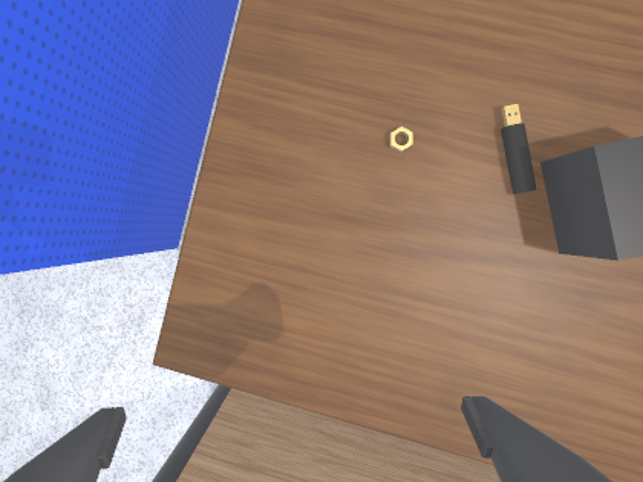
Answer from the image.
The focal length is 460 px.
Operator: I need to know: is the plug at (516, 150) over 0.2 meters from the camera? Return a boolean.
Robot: True
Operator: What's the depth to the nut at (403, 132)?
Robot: 0.286 meters
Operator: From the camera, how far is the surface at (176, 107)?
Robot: 0.779 meters
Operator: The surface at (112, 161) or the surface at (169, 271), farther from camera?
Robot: The surface at (169, 271)
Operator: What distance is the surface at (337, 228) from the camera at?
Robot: 0.294 meters
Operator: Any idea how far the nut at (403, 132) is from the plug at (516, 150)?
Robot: 0.066 meters
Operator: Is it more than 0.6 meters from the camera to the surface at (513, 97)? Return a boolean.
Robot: False
